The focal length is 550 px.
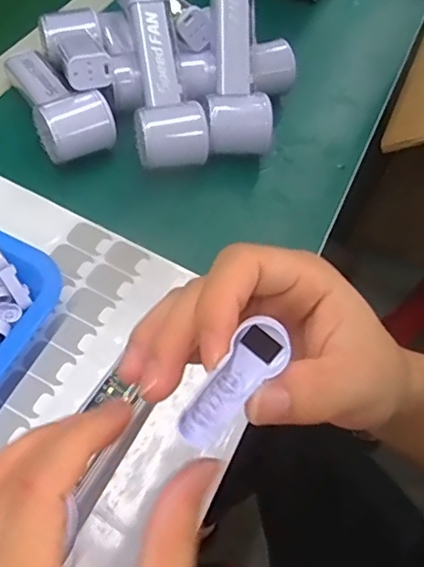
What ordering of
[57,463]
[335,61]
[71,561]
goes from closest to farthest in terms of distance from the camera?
[57,463], [71,561], [335,61]

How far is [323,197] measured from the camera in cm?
50.2

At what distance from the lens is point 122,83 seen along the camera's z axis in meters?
0.49

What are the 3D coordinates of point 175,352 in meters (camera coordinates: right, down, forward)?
(-0.013, 0.024, 0.192)

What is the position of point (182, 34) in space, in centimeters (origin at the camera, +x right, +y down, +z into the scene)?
(-2.8, -23.3, 49.3)

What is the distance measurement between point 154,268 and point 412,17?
1.717 feet

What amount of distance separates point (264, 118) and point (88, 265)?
199 millimetres

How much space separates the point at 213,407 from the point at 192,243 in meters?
0.33

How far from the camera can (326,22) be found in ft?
2.17

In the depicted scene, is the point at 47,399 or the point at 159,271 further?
the point at 159,271

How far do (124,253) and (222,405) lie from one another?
269 millimetres

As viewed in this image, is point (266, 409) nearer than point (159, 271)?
Yes

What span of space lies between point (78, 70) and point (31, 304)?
0.20 meters

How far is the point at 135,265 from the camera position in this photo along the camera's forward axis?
0.44m

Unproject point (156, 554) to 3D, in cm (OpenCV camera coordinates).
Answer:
(-1.9, 9.2, 19.3)

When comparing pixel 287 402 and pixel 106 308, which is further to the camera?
pixel 106 308

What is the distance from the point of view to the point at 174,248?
0.52 m

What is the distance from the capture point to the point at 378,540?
19.75 inches

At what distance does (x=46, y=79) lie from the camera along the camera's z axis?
497mm

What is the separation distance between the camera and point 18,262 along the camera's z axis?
396 millimetres

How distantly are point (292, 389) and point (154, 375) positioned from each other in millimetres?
47

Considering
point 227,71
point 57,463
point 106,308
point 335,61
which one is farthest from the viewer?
point 335,61

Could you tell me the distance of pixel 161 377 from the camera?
18.8cm
